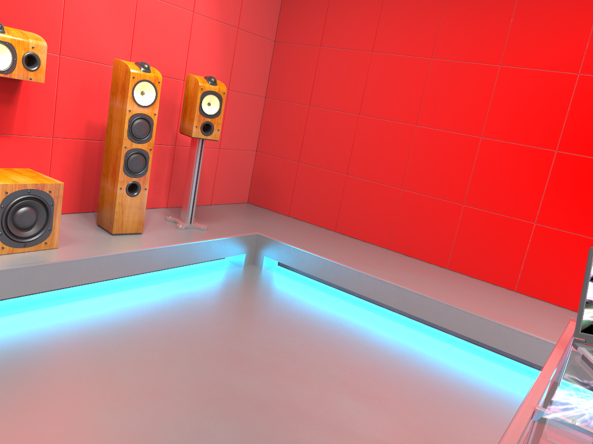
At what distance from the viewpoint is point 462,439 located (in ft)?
7.05

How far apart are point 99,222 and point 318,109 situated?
208 centimetres

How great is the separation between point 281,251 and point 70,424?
6.97 feet

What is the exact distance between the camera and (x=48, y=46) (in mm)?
3021

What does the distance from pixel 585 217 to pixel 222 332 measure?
2.42 m

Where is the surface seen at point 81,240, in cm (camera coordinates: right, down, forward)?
(-123, 11, 294)

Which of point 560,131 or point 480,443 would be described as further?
point 560,131

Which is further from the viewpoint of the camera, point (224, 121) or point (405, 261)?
point (224, 121)

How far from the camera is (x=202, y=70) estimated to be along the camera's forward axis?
4.02 meters

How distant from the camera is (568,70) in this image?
332 centimetres

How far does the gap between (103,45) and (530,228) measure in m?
3.08

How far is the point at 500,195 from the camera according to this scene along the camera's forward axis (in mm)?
3610

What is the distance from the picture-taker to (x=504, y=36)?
3522mm

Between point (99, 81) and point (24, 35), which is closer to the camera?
point (24, 35)

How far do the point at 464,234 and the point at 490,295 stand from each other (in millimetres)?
541

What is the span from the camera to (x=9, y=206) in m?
2.46

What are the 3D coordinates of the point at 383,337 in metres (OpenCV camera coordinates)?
(0.51, 0.68, 3.02)

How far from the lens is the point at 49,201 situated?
8.63 ft

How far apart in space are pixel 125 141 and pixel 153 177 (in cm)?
91

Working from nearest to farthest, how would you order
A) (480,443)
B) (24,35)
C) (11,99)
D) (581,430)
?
(581,430) < (480,443) < (24,35) < (11,99)

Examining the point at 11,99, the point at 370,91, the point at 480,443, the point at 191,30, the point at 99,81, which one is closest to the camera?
the point at 480,443

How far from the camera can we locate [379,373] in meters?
2.57

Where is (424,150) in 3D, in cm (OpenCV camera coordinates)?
(97, -55, 390)
